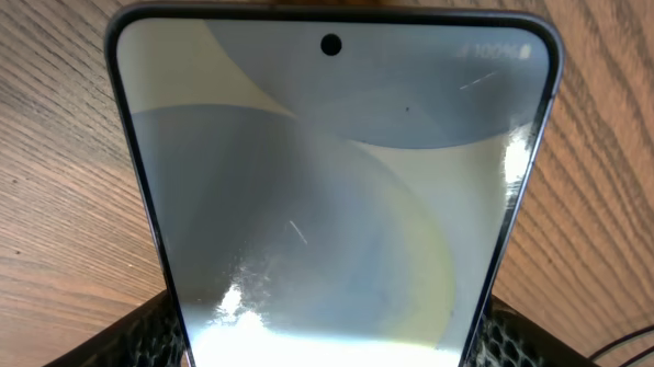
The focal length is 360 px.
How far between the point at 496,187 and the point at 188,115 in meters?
0.057

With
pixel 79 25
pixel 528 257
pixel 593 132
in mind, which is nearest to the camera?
pixel 79 25

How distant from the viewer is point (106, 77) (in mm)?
112

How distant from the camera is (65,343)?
0.786 feet

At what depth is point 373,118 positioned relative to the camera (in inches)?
2.41

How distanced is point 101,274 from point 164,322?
135 millimetres

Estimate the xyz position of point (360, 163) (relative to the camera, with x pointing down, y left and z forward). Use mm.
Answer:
(-4, -6, 65)

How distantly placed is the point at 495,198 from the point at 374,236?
0.024 m

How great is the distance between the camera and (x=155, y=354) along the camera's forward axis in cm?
7.7

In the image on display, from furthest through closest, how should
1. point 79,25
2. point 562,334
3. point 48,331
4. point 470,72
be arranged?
point 562,334, point 48,331, point 79,25, point 470,72

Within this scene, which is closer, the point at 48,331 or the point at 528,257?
the point at 528,257

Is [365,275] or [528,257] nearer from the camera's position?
[365,275]

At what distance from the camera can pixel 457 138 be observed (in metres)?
0.062

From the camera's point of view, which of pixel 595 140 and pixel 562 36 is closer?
pixel 562 36

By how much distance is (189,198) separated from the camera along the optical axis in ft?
0.229

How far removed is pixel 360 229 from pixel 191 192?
34 millimetres

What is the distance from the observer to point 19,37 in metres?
0.102

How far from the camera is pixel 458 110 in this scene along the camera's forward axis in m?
0.060

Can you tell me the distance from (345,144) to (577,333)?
33.7 centimetres

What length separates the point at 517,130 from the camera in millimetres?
60

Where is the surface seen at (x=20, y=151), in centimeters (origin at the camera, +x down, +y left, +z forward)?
(-1.1, 11.0, 13.0)

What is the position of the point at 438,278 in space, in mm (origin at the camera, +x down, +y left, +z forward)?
(21, -25, 78)

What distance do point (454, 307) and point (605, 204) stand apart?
0.143m
